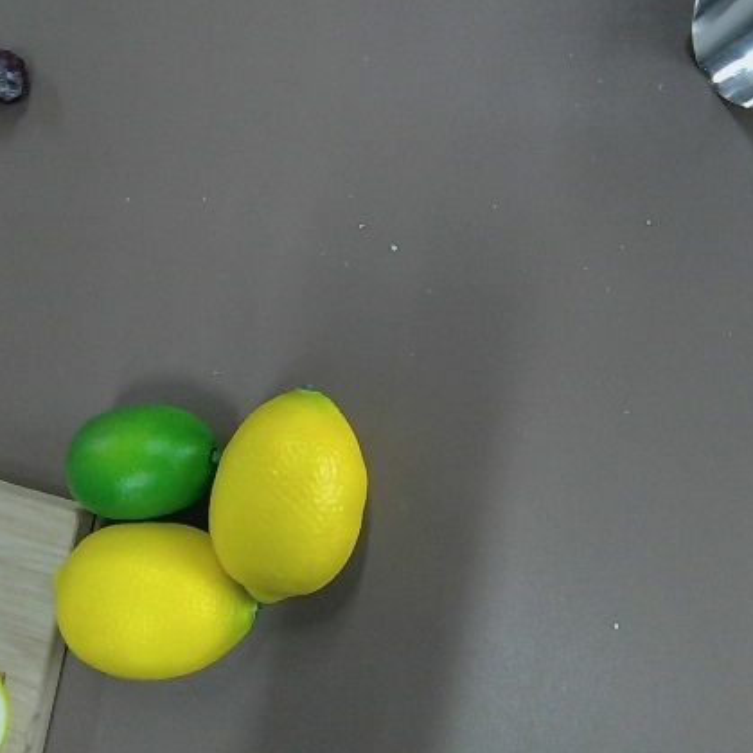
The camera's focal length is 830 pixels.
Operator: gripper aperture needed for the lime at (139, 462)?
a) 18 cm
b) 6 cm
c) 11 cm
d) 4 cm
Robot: b
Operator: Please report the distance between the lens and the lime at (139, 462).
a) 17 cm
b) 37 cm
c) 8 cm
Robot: b
